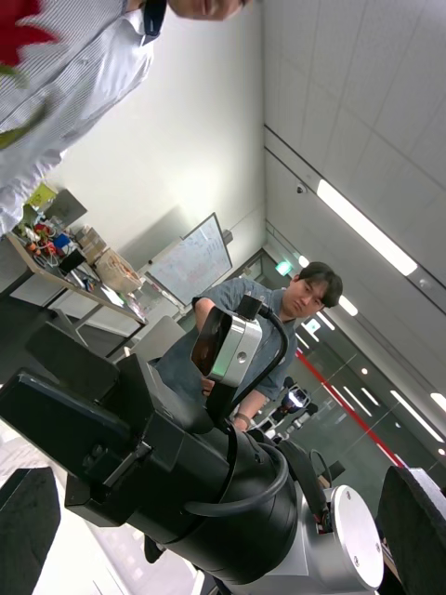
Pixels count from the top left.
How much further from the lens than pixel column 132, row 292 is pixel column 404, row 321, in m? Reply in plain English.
I'd say 1.24 m.
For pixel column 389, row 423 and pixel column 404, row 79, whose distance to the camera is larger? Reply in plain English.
It would be pixel column 389, row 423.
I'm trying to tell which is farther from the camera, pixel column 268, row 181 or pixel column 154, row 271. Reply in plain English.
It's pixel column 268, row 181.
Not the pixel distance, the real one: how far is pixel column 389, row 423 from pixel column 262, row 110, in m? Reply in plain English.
Roughly 4.70 m.
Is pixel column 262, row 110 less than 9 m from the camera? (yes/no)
yes
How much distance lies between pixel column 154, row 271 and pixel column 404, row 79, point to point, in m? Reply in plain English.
I'd say 2.75 m.
